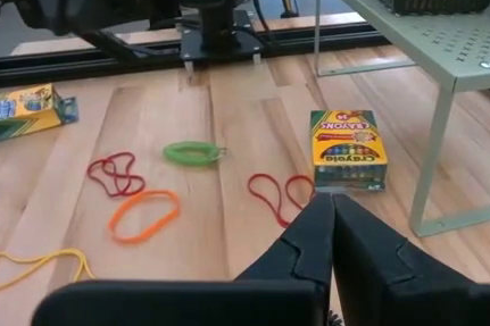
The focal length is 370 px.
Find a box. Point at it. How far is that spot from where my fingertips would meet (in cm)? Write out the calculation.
Where the fingertips would meet: pixel (337, 207), depth ~ 10.9 cm
Box: pixel (348, 149), depth ~ 37.7 cm
Forward = object depth - fingertip depth = 37.7 - 10.9 = 26.8 cm
Right of the fingertips ~ 3.7 cm
Down from the fingertips ~ -1.4 cm
Total distance = sqrt(forward**2 + right**2 + down**2) = sqrt(26.8**2 + 3.7**2 + (-1.4)**2) = 27.1 cm
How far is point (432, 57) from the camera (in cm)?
25.5
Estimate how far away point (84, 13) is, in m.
0.189
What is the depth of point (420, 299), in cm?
4.8
